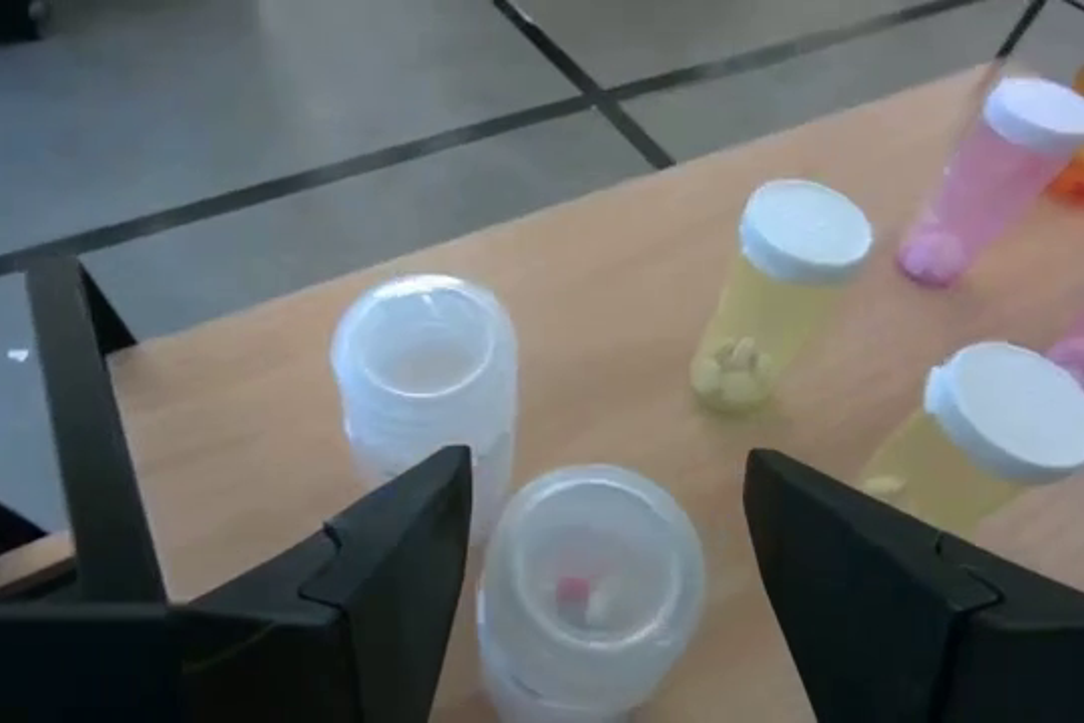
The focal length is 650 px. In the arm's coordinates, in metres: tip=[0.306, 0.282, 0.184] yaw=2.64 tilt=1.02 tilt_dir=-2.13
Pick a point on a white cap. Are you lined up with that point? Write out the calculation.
White cap: at (1010, 404)
Where the gripper would land, going straight down: (623, 481)
Gap right in the picture ≈ 0.070 m
Gap up in the picture ≈ 0.013 m
Picture right, in the arm's axes = (cos(yaw), sin(yaw)) = (cos(2.64), sin(2.64)) = (-0.877, 0.481)
Picture up, in the arm's axes = (-sin(yaw), cos(yaw)) = (-0.481, -0.877)
Move = gap right · picture right + gap up · picture up = 0.070 · (-0.877, 0.481) + 0.013 · (-0.481, -0.877) = (-0.068, 0.022) m
Target = tip + move = (0.306, 0.282) + (-0.068, 0.022) = (0.238, 0.304) m
Distance to move = √((-0.068)² + 0.022²) = 0.071 m
Lined up (within 0.02 m)? 0.071 ≥ 0.02, so no
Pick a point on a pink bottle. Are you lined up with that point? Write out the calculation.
Pink bottle: at (1036, 123)
Where the gripper would land, going straight down: (623, 481)
Gap right in the picture ≈ 0.116 m
Gap up in the picture ≈ 0.104 m
Picture right, in the arm's axes = (cos(yaw), sin(yaw)) = (cos(2.64), sin(2.64)) = (-0.877, 0.481)
Picture up, in the arm's axes = (-sin(yaw), cos(yaw)) = (-0.481, -0.877)
Move = gap right · picture right + gap up · picture up = 0.116 · (-0.877, 0.481) + 0.104 · (-0.481, -0.877) = (-0.152, -0.035) m
Target = tip + move = (0.306, 0.282) + (-0.152, -0.035) = (0.154, 0.247) m
Distance to move = √((-0.152)² + (-0.035)²) = 0.156 m
Lined up (within 0.02 m)? 0.156 ≥ 0.02, so no
